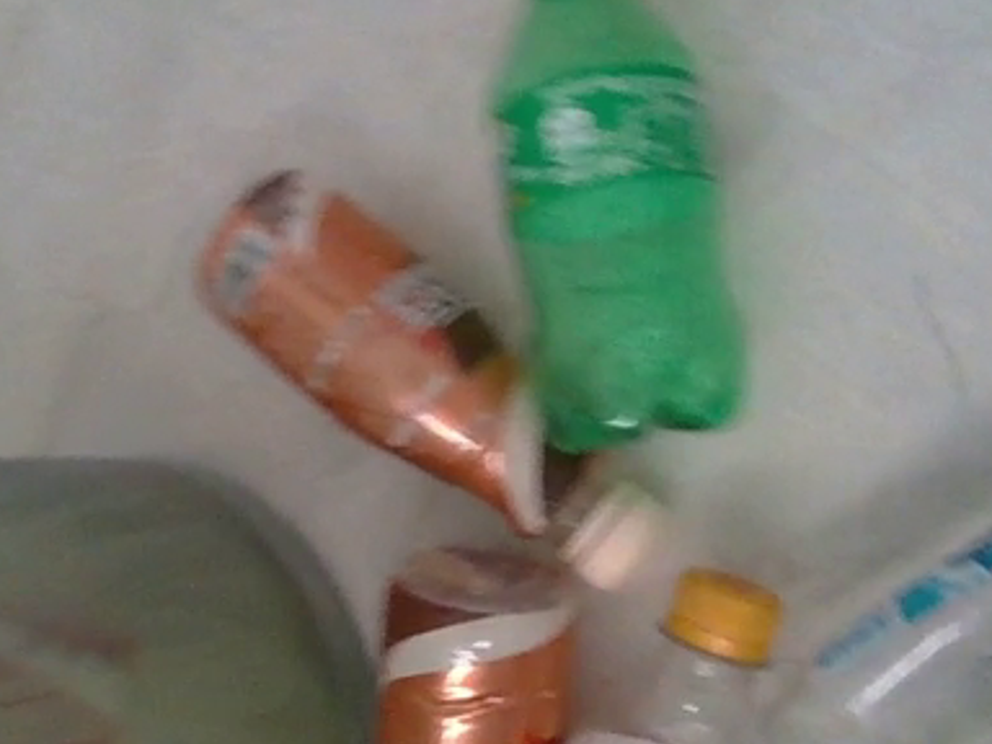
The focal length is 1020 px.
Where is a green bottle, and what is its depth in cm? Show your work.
Position in the image: (621, 226)
Endpoints: (502, 179), (709, 147)
Apparent size = sqrt((709 - 502)**2 + (179 - 147)**2) = 209 px
True size ~ 5.7 cm
Distance = focal length * true size / apparent size = 1020 * 5.7 / 209 = 27.8 cm
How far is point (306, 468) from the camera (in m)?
0.378
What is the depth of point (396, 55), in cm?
35.9
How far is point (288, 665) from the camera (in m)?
0.334
